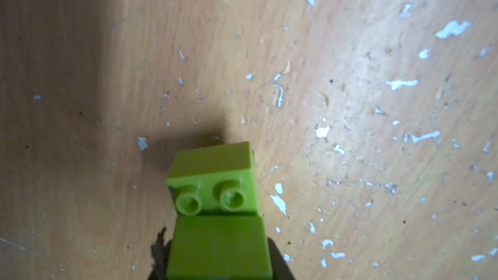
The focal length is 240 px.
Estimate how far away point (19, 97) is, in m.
0.115
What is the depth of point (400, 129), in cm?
10.8
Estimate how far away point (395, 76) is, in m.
0.099
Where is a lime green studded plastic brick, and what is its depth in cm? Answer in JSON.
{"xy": [211, 181], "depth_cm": 7.8}
